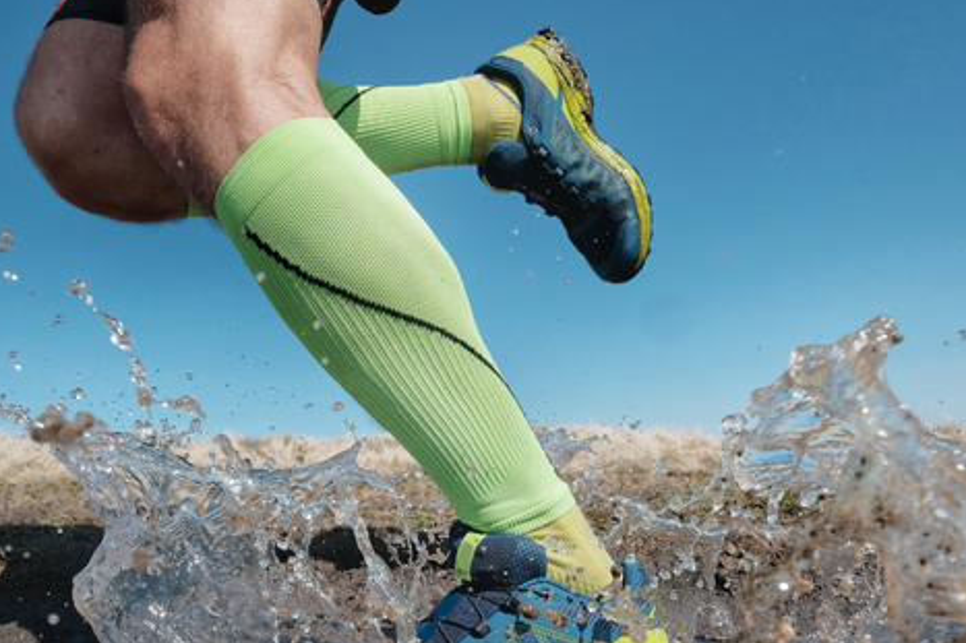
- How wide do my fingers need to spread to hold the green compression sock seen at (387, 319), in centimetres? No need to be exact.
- I'd estimate 11 cm.
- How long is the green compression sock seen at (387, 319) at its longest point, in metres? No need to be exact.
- It's 0.32 m long.
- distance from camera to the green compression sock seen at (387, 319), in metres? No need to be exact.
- It's roughly 0.57 m from the lens.
